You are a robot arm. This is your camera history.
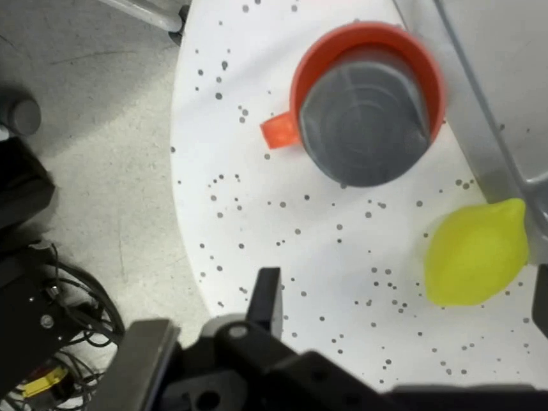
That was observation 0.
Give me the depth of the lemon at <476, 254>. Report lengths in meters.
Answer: 0.201 metres
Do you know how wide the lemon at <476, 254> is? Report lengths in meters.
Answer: 0.045 metres
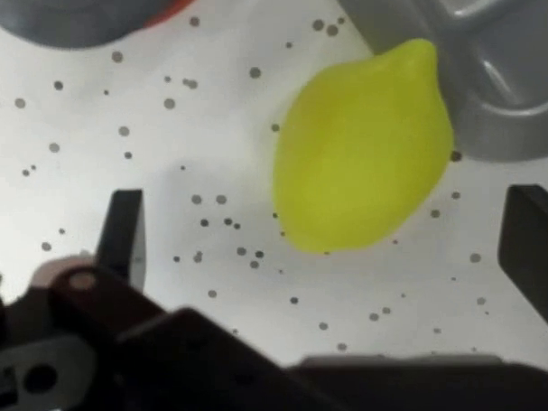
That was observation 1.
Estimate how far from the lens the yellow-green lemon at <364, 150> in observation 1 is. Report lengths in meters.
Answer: 0.150 metres
